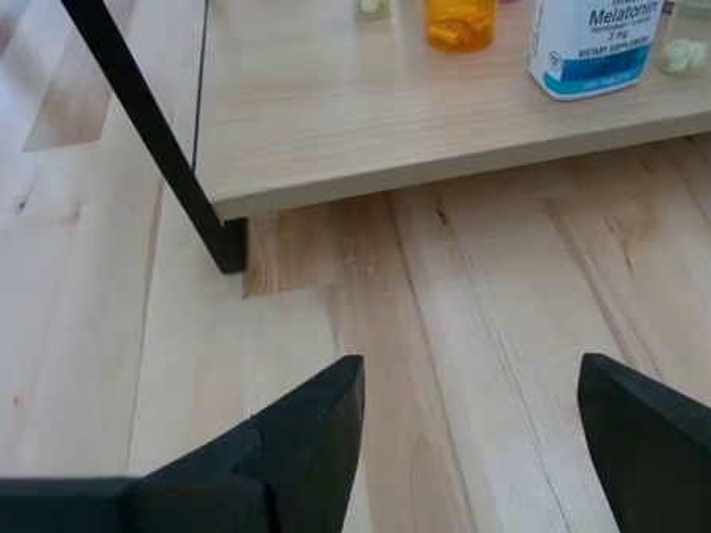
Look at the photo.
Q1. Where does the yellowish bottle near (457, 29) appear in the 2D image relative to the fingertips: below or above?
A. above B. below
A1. A

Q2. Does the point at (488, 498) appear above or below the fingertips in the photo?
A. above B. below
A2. B

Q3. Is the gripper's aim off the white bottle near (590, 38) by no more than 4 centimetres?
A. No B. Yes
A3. A

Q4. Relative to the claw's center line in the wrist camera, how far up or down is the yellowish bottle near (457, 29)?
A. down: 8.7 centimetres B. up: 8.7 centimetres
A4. B

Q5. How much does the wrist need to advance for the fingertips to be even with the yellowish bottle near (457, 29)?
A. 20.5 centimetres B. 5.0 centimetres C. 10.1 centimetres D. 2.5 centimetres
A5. A

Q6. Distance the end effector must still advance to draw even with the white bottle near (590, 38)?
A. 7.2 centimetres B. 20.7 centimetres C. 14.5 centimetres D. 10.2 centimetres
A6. C

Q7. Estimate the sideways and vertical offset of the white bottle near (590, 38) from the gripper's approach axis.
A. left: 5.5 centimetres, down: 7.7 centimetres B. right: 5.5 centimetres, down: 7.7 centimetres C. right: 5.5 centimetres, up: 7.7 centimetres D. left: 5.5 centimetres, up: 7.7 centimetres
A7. C

